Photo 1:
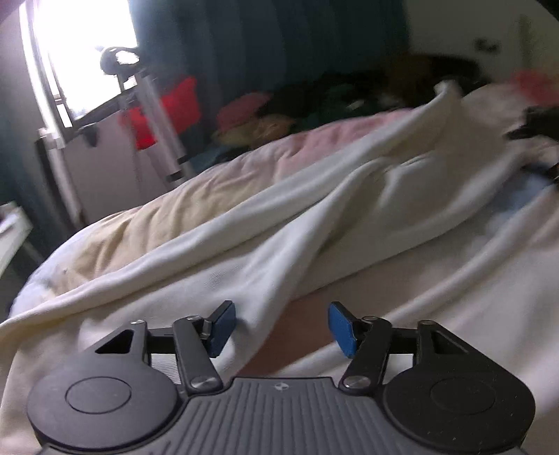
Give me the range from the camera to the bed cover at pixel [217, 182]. 349 millimeters.
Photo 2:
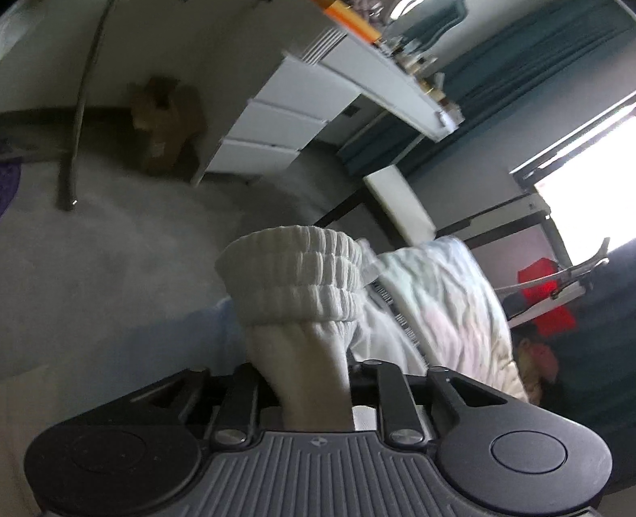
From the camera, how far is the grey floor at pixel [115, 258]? 727 millimeters.
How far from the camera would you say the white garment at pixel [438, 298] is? 486 millimeters.
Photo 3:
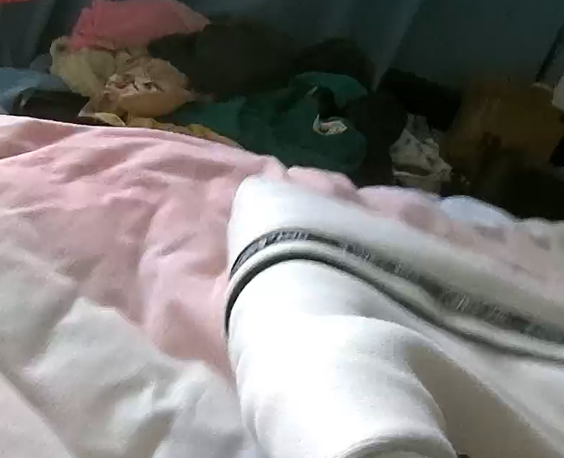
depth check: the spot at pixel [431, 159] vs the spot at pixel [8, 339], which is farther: The spot at pixel [431, 159].
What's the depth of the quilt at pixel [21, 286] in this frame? 230 millimeters.
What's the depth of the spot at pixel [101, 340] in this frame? 222 millimeters.
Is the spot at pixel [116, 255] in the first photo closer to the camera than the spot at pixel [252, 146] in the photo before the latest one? Yes.
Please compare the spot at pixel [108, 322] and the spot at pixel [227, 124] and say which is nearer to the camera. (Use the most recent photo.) The spot at pixel [108, 322].
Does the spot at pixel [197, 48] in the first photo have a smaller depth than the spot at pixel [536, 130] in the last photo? Yes.
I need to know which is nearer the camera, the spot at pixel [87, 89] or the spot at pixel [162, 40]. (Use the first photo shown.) The spot at pixel [162, 40].
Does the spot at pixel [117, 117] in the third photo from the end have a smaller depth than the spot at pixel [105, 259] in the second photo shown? No.
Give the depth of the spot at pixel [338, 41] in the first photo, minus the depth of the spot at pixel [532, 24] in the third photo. -328 millimeters.
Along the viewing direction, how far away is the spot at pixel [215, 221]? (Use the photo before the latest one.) 1045 millimeters.
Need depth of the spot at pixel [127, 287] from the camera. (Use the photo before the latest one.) 721 millimeters.
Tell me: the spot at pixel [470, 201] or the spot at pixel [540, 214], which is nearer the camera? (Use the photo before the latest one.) The spot at pixel [540, 214].
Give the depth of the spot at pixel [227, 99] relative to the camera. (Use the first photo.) 1164 millimeters.
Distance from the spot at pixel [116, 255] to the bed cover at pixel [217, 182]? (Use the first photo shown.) 171 millimeters.
